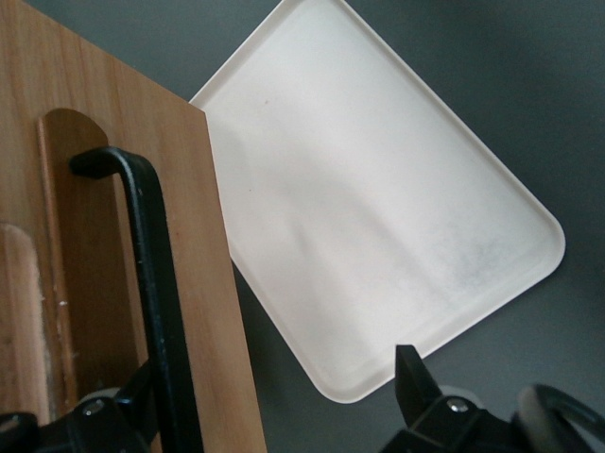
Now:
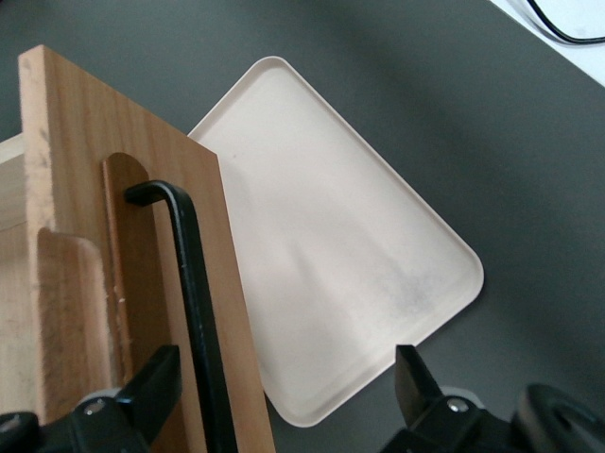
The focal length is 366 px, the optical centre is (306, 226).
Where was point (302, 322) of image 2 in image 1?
[343, 291]
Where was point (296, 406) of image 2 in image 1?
[334, 380]
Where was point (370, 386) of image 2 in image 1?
hidden
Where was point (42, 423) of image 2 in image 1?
on the gripper
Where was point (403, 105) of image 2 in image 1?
[474, 40]
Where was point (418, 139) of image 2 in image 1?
[491, 82]
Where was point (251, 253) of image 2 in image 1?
[286, 213]
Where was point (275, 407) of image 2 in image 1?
[312, 380]
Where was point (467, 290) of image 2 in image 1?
[541, 262]
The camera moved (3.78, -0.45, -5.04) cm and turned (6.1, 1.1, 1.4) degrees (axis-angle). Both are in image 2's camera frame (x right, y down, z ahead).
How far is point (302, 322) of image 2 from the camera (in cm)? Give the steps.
Match in image 1: (343, 291)
Lens distortion: small
Corrected for the turn = (343, 291) rotated by (-6.1, -1.1, -1.4) degrees = (339, 331)
Disparity in x = 339 - 302 = 37 px
Pixels from centre = 339 - 306 = 33 px
Depth = (focal length * move right - pixels from centre * move ahead) / disparity = (366 * 3.78 - 33 * (-5.04)) / 37 = (1383.48 - (-166.32)) / 37 = 1549.8 / 37 = 41.9 cm
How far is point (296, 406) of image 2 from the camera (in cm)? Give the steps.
Match in image 1: (334, 380)
Lens distortion: small
Corrected for the turn = (334, 380) rotated by (-6.1, -1.1, -1.4) degrees = (333, 427)
Disparity in x = 333 - 296 = 37 px
Pixels from centre = 333 - 306 = 27 px
Depth = (focal length * move right - pixels from centre * move ahead) / disparity = (366 * 3.78 - 27 * (-5.04)) / 37 = (1383.48 - (-136.08)) / 37 = 1519.56 / 37 = 41.1 cm
